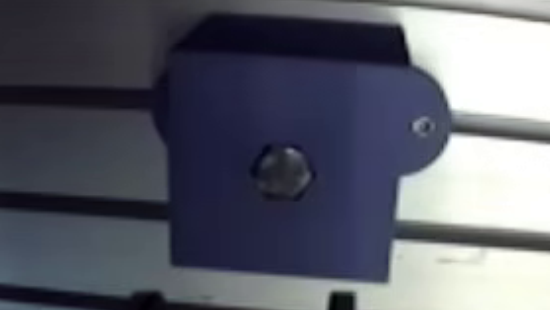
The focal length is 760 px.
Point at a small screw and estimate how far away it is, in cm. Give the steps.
Location: (280, 172)
Edge pixels: (266, 197), (299, 148)
Span in the image = √((299 − 266)² + (197 − 148)²) = 59 px
Real span ≈ 1.9 cm
Distance from the camera = focal length × real span / span in the image = 760 × 1.9 / 59 = 24.5 cm
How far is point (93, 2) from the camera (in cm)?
27.4
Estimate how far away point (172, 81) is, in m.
0.220
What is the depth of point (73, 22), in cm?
27.7
